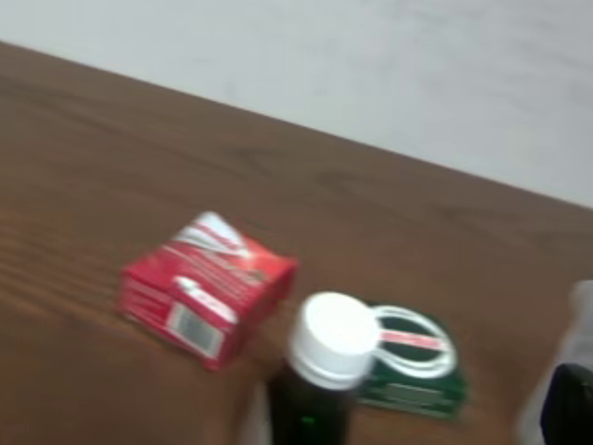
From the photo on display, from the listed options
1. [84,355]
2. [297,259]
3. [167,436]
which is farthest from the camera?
[297,259]

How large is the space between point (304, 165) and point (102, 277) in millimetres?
250

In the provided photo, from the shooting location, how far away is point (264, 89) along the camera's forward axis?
0.602 metres

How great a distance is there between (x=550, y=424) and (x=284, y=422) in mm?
138

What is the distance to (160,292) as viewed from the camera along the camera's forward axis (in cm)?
31.6

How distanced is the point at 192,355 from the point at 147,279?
50 mm

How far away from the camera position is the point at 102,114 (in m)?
0.522

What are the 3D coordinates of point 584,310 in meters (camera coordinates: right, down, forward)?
(0.145, 0.044, 0.311)

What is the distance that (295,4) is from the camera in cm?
55.3

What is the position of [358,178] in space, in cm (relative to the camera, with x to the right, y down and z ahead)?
(5.7, -4.2, 56.2)

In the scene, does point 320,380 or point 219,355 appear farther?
point 219,355

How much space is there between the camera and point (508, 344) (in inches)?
16.51

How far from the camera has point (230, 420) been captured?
30.1 cm

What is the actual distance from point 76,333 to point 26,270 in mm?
59

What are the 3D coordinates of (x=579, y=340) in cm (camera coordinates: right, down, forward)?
(14.1, 5.9, 30.9)

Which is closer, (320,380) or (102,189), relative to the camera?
(320,380)

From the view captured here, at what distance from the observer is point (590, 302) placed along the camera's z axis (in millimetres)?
312

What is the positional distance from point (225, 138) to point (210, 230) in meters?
0.209

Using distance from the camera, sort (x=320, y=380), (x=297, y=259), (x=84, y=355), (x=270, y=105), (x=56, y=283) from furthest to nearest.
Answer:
(x=270, y=105) > (x=297, y=259) > (x=56, y=283) > (x=84, y=355) > (x=320, y=380)

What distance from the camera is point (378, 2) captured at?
1.797 feet

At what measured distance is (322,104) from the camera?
1.989ft

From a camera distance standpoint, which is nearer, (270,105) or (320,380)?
(320,380)
